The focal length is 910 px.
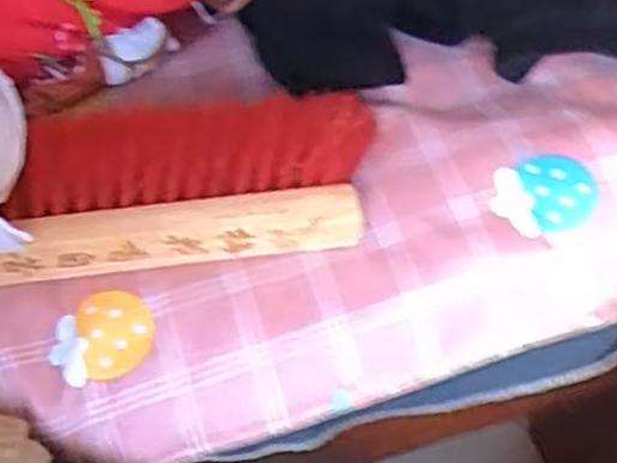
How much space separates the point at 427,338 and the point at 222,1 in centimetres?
22.5

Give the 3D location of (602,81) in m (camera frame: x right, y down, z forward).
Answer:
(0.162, -0.083, 0.507)

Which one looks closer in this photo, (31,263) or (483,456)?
(31,263)

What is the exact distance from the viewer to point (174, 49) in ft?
1.73

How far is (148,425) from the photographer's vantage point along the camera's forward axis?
0.43 metres

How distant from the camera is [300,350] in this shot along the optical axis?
1.422ft

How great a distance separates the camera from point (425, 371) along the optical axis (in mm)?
445

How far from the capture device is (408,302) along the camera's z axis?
1.442ft

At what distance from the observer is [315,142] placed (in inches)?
17.45

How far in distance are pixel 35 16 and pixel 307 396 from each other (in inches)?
9.26

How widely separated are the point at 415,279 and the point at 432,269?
0.033ft

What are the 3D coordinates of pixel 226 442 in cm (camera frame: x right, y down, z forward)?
(-3.9, 10.0, 43.7)

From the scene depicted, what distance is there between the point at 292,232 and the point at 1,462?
167 mm

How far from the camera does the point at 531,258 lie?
45.9 centimetres

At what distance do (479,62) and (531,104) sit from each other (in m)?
0.05

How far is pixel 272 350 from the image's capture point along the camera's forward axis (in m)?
0.43

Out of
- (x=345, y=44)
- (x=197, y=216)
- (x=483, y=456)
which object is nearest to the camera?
(x=197, y=216)

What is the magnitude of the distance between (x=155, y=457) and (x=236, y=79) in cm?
22.9

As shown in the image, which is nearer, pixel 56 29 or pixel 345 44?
pixel 56 29

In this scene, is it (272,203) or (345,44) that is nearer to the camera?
(272,203)

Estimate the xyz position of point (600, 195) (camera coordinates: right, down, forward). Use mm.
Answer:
(147, -19, 464)

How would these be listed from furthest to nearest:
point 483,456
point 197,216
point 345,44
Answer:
point 483,456 > point 345,44 > point 197,216

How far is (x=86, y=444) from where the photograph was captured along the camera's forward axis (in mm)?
432
